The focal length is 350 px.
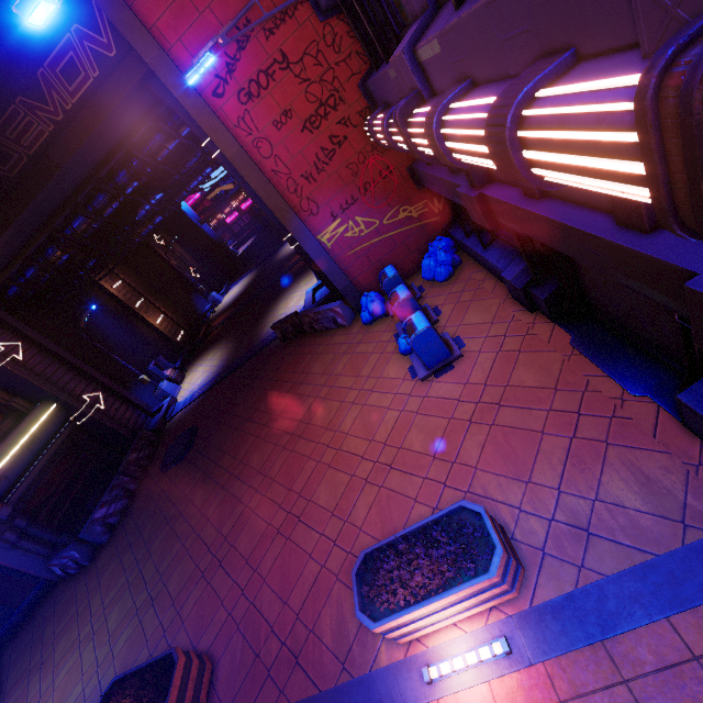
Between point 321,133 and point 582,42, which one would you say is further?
point 321,133

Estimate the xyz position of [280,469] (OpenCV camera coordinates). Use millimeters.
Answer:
(-1926, 3210, 9555)

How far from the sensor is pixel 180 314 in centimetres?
2766

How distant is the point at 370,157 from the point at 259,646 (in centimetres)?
1186

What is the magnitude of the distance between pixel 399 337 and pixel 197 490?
27.4 feet

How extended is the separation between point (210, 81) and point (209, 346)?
1689 cm

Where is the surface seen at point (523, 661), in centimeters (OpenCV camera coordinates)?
(202, 365, 413)

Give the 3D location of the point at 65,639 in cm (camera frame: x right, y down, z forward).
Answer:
(-857, 863, 1052)

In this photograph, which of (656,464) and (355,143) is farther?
(355,143)

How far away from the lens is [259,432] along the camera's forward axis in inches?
457

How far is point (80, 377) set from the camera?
17484 mm

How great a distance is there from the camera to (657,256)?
10.2 ft

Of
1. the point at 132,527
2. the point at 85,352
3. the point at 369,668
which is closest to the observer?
the point at 369,668

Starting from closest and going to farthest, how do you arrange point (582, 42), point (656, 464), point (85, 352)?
point (582, 42) → point (656, 464) → point (85, 352)

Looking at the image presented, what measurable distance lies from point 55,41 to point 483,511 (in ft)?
50.1

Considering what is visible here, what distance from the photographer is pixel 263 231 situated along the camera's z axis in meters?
46.7

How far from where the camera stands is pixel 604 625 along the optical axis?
12.9 ft

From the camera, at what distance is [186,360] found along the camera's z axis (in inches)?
958

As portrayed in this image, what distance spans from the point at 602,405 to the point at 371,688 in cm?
533

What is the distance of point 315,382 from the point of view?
37.7 feet

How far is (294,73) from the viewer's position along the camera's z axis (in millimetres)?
8992

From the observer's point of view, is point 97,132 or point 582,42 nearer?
point 582,42

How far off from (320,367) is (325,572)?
21.5 ft
